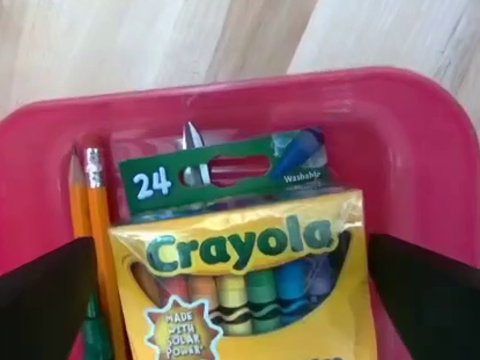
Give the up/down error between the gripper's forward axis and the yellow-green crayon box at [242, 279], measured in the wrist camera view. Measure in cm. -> down by 0.3 centimetres
